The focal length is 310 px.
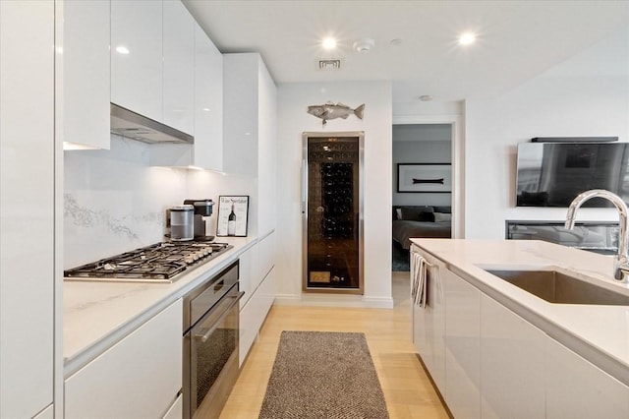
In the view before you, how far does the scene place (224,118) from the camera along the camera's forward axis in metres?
2.62

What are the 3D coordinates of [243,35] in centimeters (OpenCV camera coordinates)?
(-56, -136, 241)

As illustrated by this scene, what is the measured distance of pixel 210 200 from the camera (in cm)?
255

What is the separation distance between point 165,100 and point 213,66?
90 centimetres

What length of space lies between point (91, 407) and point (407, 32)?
2.74 metres

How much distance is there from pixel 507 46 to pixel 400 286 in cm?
291

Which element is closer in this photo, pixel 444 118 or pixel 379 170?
pixel 379 170

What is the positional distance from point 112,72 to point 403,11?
181 centimetres

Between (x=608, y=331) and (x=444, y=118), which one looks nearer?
(x=608, y=331)

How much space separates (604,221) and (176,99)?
4996 millimetres

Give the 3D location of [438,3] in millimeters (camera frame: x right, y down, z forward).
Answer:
(803, -1330, 1986)

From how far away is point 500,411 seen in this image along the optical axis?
111 centimetres

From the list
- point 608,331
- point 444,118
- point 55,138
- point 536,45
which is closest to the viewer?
point 55,138

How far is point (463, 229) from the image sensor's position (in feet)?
13.2

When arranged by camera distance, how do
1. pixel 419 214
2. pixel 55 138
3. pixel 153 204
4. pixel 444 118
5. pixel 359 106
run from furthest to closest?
1. pixel 419 214
2. pixel 444 118
3. pixel 359 106
4. pixel 153 204
5. pixel 55 138

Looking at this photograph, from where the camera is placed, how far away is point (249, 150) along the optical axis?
261 cm

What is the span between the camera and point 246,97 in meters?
2.60

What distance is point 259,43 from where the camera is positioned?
2.53 meters

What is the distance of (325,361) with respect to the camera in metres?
2.29

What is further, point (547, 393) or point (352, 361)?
point (352, 361)

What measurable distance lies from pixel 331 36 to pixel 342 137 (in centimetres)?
113

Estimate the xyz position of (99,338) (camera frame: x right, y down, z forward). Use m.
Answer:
(-0.54, 0.32, 0.77)

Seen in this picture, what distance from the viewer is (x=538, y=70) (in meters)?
3.05
